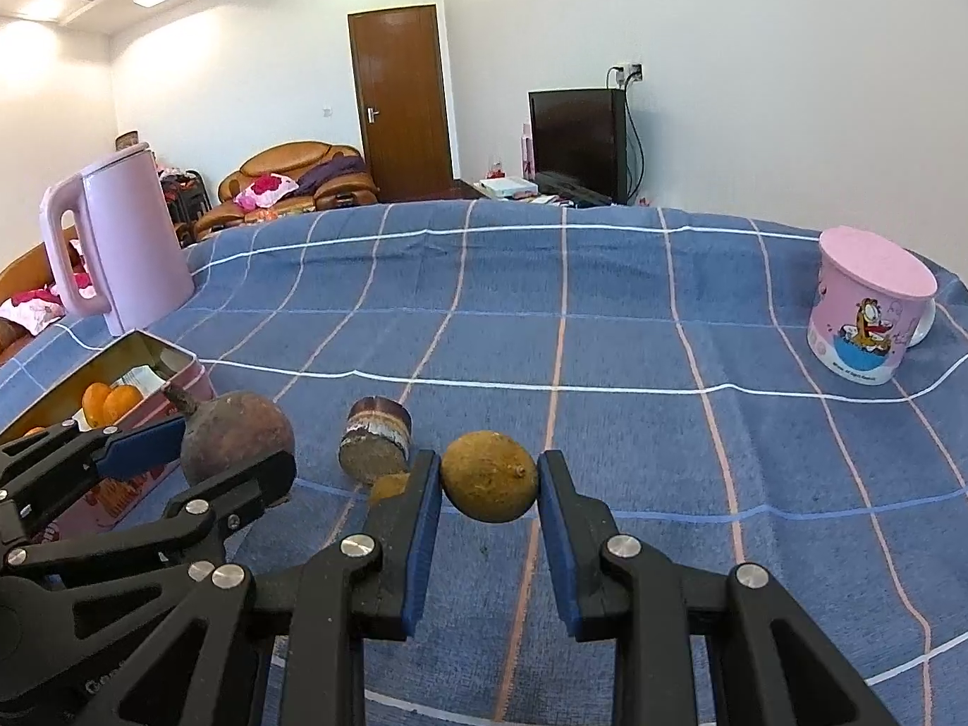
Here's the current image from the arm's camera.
- If you rotated this photo by 180 degrees, would the pink kettle be the higher of the two, compared with the small brown-yellow fruit @ (489, 477)?
= no
- Once the image is turned upside down by a half-turn rotation, is the pink kettle on the left or right of the small brown-yellow fruit @ (489, 477)?
= right
- Suppose a detector swapped the horizontal pixel positions of the pink kettle and the small brown-yellow fruit @ (489, 477), with x growing rightward. Would the x-value it gives the small brown-yellow fruit @ (489, 477) be too large or too small?
= too small
- Dragging both straight at the camera, does the small brown-yellow fruit @ (489, 477) reach it after the pink kettle?
= no
- If you faced the camera, which of your ears, left or right, would be farther from the blue checked cloth @ (634, 340)?
= right
- If a ripple spread out evenly in all directions from the camera, which object would it pass second, the pink kettle or the small brown-yellow fruit @ (489, 477)?
= the pink kettle
